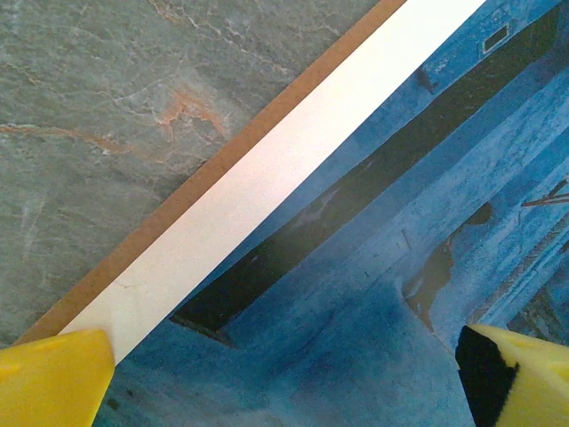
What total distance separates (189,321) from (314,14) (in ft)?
0.311

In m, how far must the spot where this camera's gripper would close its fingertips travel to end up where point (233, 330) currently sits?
0.016

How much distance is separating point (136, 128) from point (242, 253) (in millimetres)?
45

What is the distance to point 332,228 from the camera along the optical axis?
103mm

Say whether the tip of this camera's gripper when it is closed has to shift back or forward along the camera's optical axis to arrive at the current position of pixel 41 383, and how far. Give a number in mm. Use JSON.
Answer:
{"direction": "back", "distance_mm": 24}

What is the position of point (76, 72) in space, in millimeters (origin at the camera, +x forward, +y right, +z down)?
(92, -54, -38)

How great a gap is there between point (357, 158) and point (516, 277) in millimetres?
72

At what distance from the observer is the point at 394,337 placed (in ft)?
0.366

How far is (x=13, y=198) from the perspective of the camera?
90mm

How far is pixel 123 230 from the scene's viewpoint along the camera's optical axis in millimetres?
95

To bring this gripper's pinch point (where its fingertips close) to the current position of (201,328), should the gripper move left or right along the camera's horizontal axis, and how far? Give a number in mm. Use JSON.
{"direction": "left", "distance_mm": 23}

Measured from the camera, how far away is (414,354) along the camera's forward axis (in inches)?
4.48

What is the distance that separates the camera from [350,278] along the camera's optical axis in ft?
0.347

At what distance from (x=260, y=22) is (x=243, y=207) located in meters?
0.053

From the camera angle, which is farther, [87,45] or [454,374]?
[454,374]

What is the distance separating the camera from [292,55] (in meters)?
0.101

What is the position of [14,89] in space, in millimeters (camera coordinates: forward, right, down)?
(89, -69, -32)

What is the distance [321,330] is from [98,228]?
0.070 m

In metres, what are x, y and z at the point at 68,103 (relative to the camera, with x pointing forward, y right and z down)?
(0.092, -0.056, -0.029)

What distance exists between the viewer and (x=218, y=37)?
97 millimetres

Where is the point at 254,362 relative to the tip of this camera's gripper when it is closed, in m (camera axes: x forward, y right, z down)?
(0.008, -0.009, 0.009)

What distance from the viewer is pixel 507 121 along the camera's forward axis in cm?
11.2

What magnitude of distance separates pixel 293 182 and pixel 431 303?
2.39 inches
